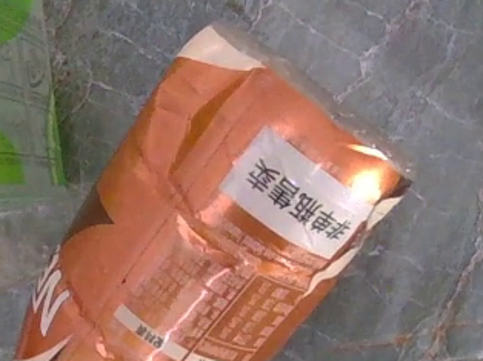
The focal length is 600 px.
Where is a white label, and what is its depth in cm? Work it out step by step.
Pixel: (276, 183)
Opposite edges: (237, 162), (360, 224)
Apparent span = √((360 - 237)² + (224 - 162)²) = 138 px
Real span ≈ 2.6 cm
Distance = focal length · real span / apparent span = 600 · 2.6 / 138 = 11.3 cm
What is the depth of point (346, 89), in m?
0.162
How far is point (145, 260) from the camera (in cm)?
11.8
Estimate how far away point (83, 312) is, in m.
0.126
